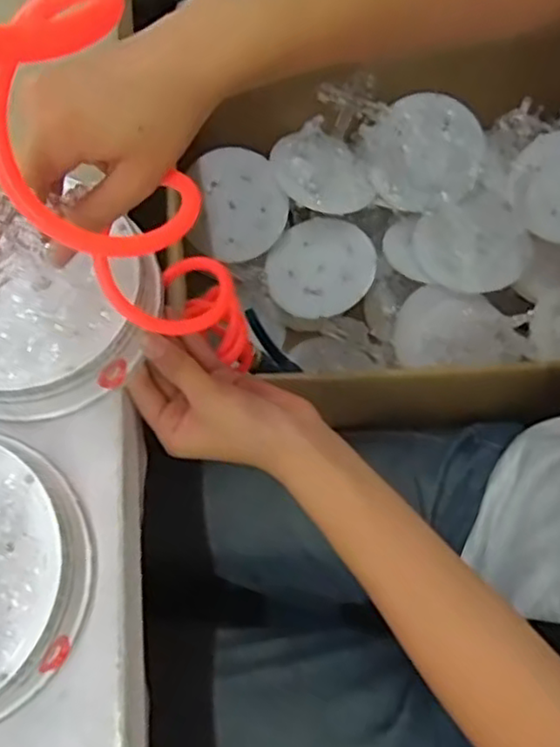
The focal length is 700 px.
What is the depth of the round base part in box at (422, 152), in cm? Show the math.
Opposite edges: (359, 149), (486, 149)
Actual size: about 14.7 cm
Apparent size = 486 - 359 = 127 px
Depth = focal length * actual size / apparent size = 700 * 14.7 / 127 = 81.0 cm
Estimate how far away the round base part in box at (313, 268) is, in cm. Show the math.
Opposite edges: (264, 268), (376, 268)
Actual size: about 13.4 cm
Apparent size = 376 - 264 = 112 px
Depth = focal length * actual size / apparent size = 700 * 13.4 / 112 = 83.8 cm
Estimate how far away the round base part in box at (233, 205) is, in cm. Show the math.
Opposite edges: (239, 147), (239, 264)
Actual size: about 13.8 cm
Apparent size = 264 - 147 = 117 px
Depth = focal length * actual size / apparent size = 700 * 13.8 / 117 = 82.6 cm
